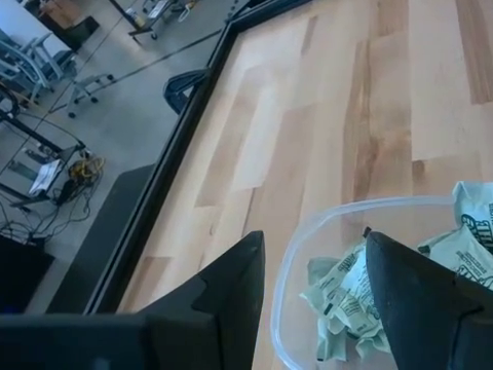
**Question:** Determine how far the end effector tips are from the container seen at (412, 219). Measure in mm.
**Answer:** Looks like 132 mm.

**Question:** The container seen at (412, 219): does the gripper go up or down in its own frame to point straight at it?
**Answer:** The gripper should go down.

